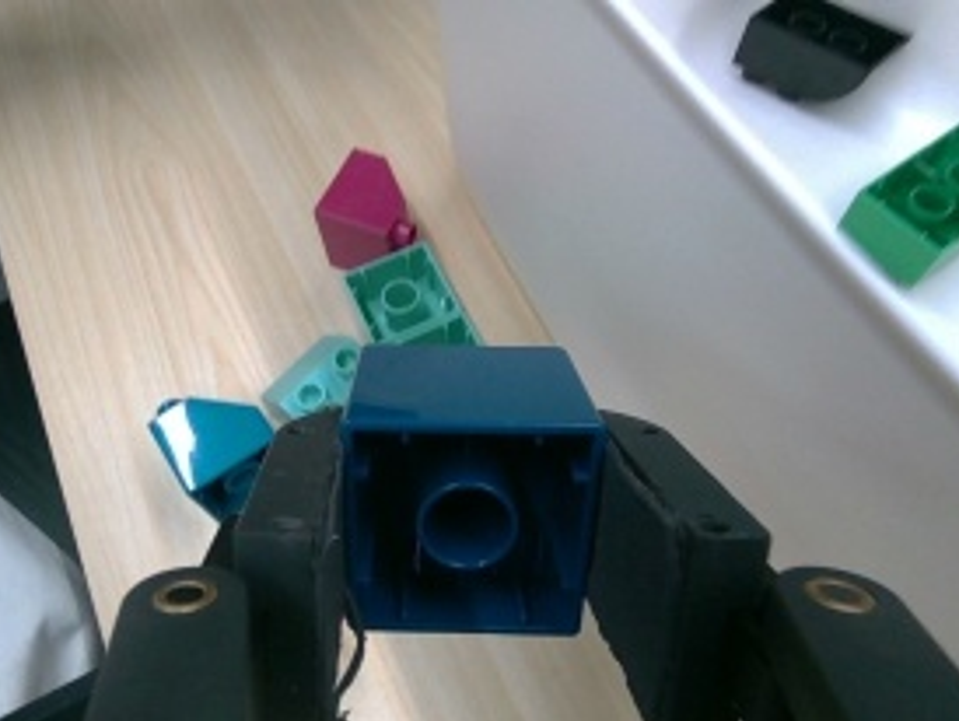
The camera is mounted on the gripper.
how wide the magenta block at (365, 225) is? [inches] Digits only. 1.2
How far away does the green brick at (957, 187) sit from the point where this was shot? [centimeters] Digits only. 23.6
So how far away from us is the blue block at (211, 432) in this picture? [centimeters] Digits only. 23.2
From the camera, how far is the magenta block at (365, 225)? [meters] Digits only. 0.258
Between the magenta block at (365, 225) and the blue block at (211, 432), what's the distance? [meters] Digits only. 0.087
